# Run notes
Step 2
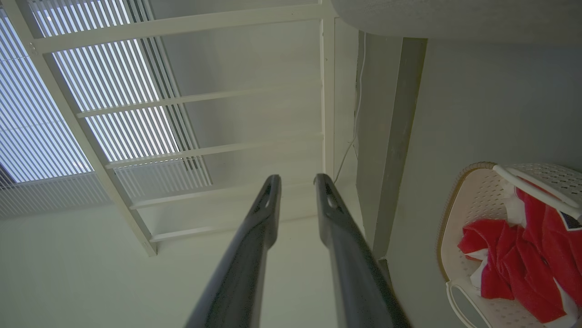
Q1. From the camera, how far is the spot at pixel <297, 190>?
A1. Roughly 1098 millimeters from the viewpoint.

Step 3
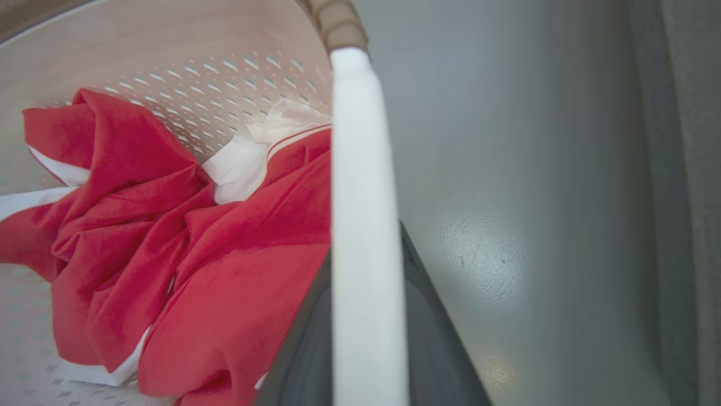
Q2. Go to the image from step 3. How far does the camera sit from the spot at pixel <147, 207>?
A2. Roughly 168 millimeters.

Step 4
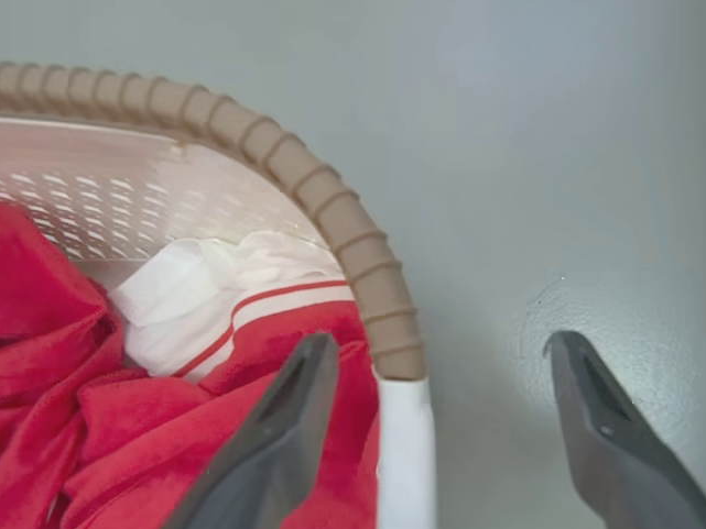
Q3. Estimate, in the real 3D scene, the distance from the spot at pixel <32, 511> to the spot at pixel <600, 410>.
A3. Somewhere around 208 millimeters.

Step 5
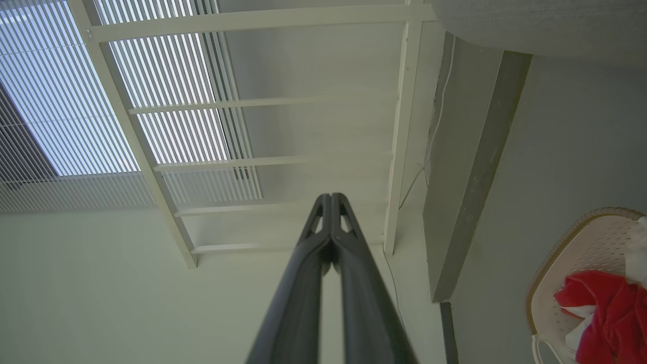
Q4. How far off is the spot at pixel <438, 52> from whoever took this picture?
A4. That's 851 millimeters.

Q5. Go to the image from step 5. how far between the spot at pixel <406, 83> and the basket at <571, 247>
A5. About 527 millimeters apart.

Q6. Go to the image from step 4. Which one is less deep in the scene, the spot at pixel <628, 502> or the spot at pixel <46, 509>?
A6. Should be the spot at pixel <628, 502>.

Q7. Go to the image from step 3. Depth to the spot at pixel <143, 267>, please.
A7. It's 165 millimeters away.

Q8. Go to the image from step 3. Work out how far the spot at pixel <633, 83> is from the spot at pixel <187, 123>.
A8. ~287 millimeters

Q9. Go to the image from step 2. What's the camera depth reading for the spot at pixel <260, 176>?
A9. Roughly 1114 millimeters.

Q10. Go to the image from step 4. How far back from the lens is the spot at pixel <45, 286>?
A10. It's 198 millimeters away.

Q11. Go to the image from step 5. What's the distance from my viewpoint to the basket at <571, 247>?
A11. Depth: 353 millimeters.

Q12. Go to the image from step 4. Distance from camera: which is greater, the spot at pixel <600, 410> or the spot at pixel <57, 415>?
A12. The farther one is the spot at pixel <57, 415>.

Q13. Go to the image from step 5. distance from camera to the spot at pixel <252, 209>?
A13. It's 952 millimeters away.

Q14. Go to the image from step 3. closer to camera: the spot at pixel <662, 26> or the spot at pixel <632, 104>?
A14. The spot at pixel <662, 26> is nearer.

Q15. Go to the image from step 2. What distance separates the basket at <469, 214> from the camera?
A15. It's roughly 408 millimeters from the lens.

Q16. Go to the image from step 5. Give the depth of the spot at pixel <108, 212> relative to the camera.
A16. The camera is 1185 millimeters from the spot at pixel <108, 212>.

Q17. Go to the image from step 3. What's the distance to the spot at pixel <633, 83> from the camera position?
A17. It's 162 millimeters away.

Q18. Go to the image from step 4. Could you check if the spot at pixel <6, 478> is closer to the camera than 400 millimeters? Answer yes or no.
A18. yes

